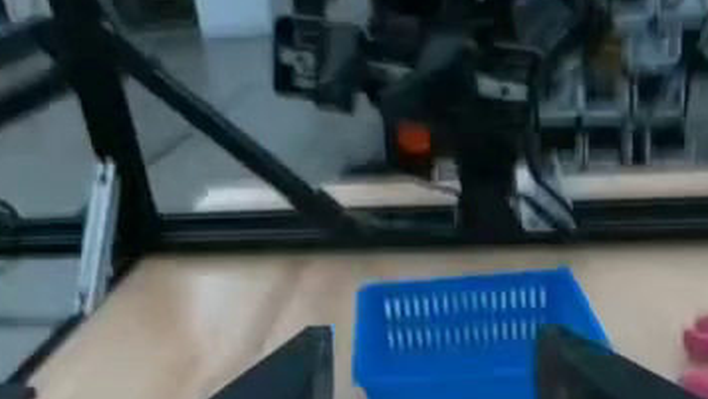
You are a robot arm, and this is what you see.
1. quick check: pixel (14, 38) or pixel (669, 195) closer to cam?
Pixel (669, 195)
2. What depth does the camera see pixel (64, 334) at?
55.8 centimeters
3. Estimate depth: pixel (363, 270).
60.1 centimeters
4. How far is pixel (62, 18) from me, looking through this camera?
58.7 centimeters
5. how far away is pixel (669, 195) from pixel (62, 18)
59.7 centimeters
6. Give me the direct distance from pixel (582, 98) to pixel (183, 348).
191.0 centimeters
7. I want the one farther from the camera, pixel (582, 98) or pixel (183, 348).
Pixel (582, 98)
